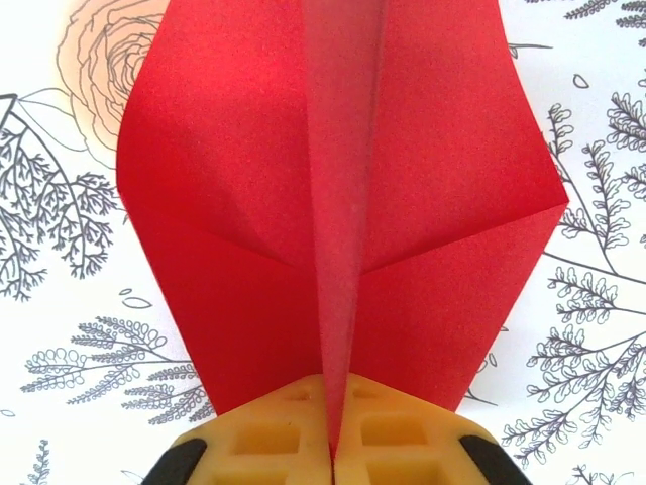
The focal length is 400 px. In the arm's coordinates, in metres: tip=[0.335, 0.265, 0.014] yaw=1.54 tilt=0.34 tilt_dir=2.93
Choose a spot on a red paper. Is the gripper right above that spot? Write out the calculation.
Red paper: pixel (335, 164)
Where the gripper would land: (330, 392)
Error right in the picture ≈ 0.002 m
Error up in the picture ≈ 0.052 m
Picture right, in the arm's axes = (cos(yaw), sin(yaw)) = (cos(1.54), sin(1.54)) = (0.031, 1.000)
Picture up, in the arm's axes = (-sin(yaw), cos(yaw)) = (-1.000, 0.031)
Move = error right × picture right + error up × picture up = 0.002 × (0.031, 1.000) + 0.052 × (-1.000, 0.031) = (-0.052, 0.004) m
Target = tip + move = (0.335, 0.265) + (-0.052, 0.004) = (0.283, 0.269) m
Length of the move = √((-0.052)² + 0.004²) = 0.052 m
Lined up (within 0.02 m)? 0.052 ≥ 0.02, so no
